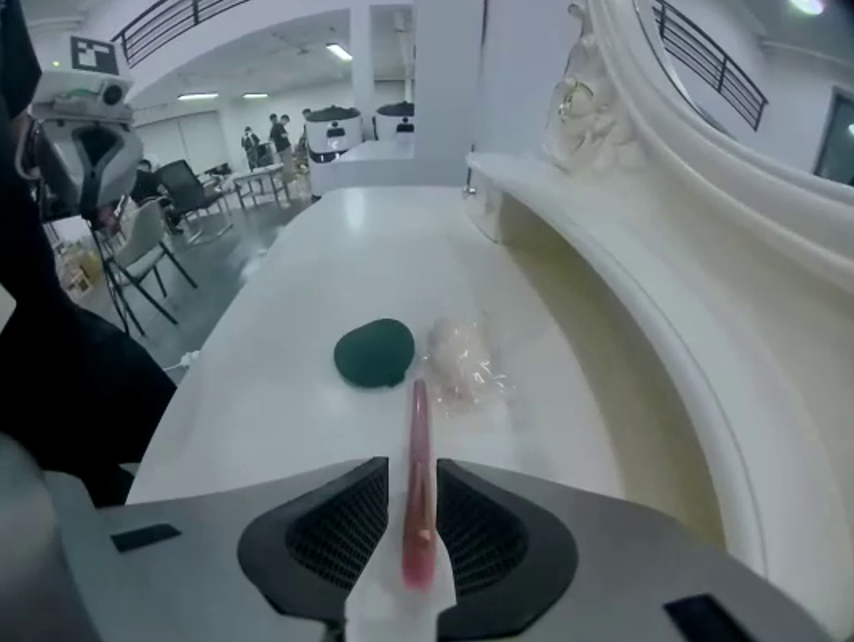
The thin pink pencil near [418, 530] lies at a distance from the dark green round compact near [376, 353] of about 112 mm.
The dark green round compact near [376, 353] is approximately 58 mm in width.
